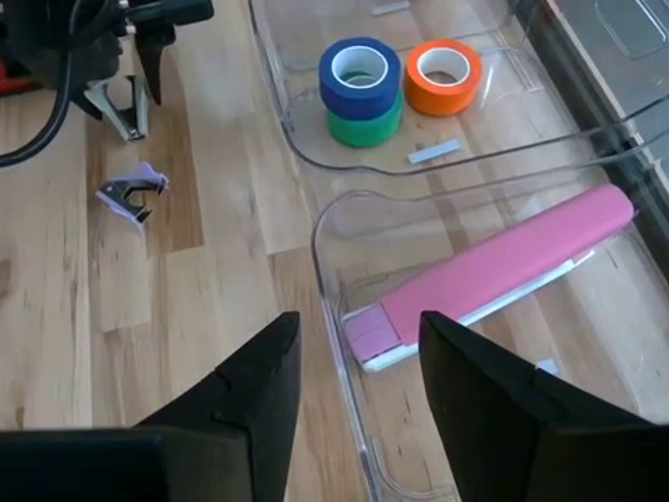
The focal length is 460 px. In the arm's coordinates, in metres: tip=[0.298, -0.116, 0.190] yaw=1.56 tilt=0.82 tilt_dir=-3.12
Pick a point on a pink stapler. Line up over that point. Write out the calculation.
Pink stapler: at (496, 272)
Where the gripper would land: (351, 421)
Error right in the image ≈ 0.080 m
Error up in the image ≈ 0.069 m
Image right, in the arm's axes = (cos(yaw), sin(yaw)) = (cos(1.56), sin(1.56)) = (0.011, 1.000)
Image up, in the arm's axes = (-sin(yaw), cos(yaw)) = (-1.000, 0.011)
Move = error right · image right + error up · image up = 0.080 · (0.011, 1.000) + 0.069 · (-1.000, 0.011) = (-0.068, 0.081) m
Target = tip + move = (0.298, -0.116) + (-0.068, 0.081) = (0.230, -0.035) m
Length of the move = √((-0.068)² + 0.081²) = 0.106 m
Lined up before the move (within 0.02 m)? 0.106 ≥ 0.02, so no
